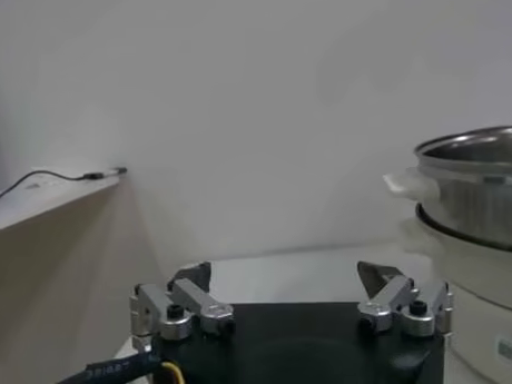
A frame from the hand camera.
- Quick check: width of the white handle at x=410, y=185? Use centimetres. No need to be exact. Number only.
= 4
